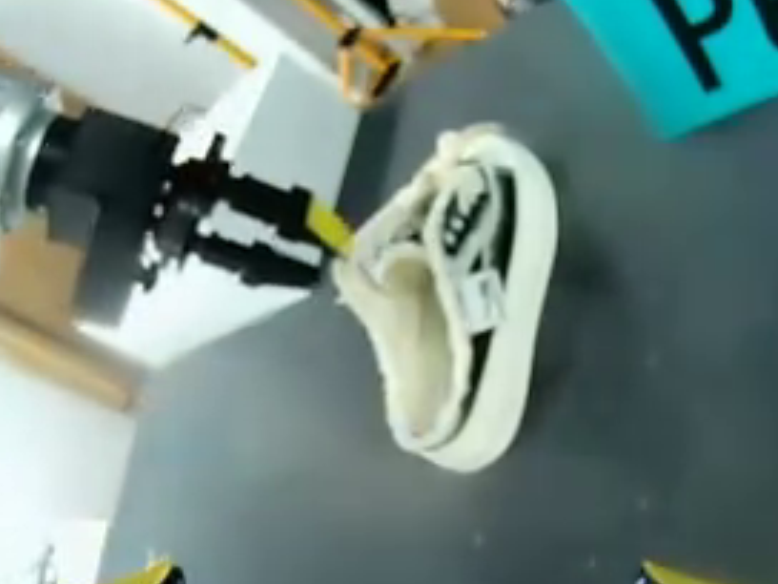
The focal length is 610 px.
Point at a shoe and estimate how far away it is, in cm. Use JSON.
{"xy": [459, 302], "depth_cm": 35.0}
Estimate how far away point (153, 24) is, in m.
1.880
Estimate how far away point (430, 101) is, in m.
0.639
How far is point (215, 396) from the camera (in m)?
0.676
